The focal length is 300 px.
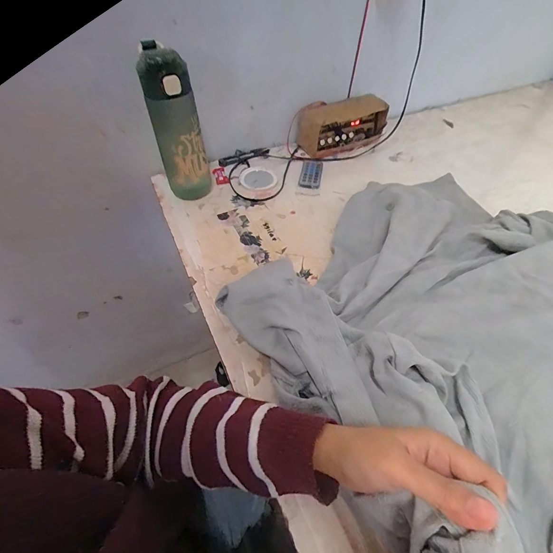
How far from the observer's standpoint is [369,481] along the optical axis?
20.2 centimetres

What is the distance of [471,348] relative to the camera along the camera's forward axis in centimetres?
31.6

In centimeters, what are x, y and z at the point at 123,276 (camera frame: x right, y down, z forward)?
(-39.3, 0.1, 78.1)

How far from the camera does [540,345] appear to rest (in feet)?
0.99

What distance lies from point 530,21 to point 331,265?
34.67 inches

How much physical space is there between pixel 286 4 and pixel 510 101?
2.379 feet

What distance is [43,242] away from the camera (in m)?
0.64

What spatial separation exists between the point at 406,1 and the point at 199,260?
1.898ft

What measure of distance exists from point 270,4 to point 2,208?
563 mm

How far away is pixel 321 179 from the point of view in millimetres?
595

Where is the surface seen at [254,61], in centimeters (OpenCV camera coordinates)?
(-3.6, -35.8, 50.4)

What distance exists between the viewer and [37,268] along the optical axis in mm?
683

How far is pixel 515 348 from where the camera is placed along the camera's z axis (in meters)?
0.31

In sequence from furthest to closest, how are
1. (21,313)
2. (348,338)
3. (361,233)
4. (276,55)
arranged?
(21,313) → (276,55) → (361,233) → (348,338)

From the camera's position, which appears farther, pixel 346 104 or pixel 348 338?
pixel 346 104

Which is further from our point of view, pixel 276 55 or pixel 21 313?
pixel 21 313

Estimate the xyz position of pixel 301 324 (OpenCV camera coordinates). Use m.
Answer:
(0.029, 0.056, 0.354)

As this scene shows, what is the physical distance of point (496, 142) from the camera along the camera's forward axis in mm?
685

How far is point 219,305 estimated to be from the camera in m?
0.39

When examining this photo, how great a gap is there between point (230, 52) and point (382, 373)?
1.580ft

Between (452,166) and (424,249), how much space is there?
32.9 centimetres

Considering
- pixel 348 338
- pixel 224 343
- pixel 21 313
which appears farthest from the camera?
pixel 21 313
